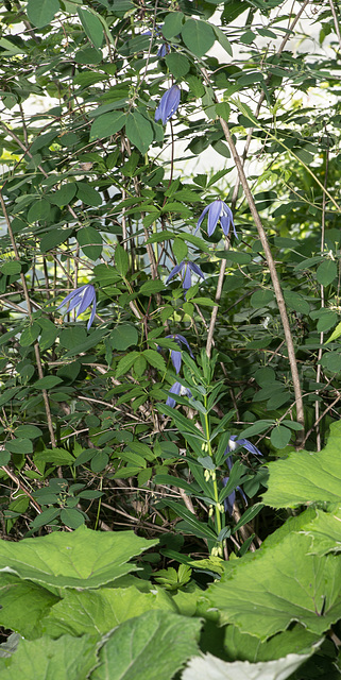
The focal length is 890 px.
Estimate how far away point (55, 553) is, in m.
0.836
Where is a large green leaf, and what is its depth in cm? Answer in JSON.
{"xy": [100, 609], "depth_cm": 77.9}
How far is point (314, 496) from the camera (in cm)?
84.8
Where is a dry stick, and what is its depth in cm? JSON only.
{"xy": [271, 274], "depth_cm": 112.1}
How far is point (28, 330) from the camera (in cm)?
128.6
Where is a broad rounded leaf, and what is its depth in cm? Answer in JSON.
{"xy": [139, 131], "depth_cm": 106.4}
